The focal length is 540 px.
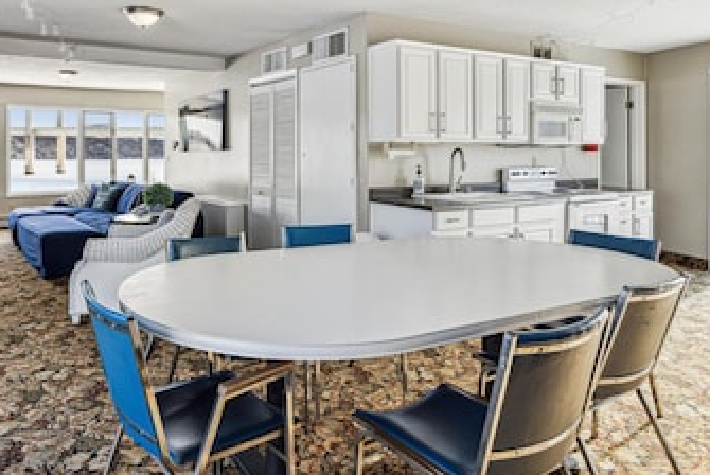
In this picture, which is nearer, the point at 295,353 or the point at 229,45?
the point at 295,353

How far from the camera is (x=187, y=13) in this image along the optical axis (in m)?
4.30

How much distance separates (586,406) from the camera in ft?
6.26

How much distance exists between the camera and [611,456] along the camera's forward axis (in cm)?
276

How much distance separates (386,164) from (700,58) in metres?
3.91

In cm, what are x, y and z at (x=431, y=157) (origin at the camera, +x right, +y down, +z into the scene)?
(66, -79, 528)

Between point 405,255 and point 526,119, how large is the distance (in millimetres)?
3287

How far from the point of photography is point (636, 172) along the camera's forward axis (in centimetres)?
701

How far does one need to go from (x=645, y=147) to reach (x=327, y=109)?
13.3 feet

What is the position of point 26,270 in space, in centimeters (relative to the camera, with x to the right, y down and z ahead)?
(-361, 38, 541)

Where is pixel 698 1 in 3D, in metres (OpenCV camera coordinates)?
(2.63, -1.91, 4.67)

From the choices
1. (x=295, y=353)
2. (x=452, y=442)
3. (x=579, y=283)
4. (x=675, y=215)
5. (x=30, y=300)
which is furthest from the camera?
(x=675, y=215)

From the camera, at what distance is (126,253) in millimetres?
3701

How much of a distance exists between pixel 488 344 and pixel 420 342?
1.08 m

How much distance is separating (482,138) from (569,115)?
1255mm

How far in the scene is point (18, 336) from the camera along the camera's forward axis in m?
3.53

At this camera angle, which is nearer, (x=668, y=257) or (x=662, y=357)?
(x=662, y=357)

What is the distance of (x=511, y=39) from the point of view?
5.63 meters

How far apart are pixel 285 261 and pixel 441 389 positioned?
780mm

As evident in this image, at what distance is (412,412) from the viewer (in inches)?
76.3

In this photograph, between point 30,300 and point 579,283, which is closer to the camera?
point 579,283

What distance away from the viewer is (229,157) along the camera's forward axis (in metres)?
6.54

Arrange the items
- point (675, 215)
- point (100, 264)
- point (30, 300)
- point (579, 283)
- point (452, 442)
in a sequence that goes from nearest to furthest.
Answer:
point (452, 442) → point (579, 283) → point (100, 264) → point (30, 300) → point (675, 215)
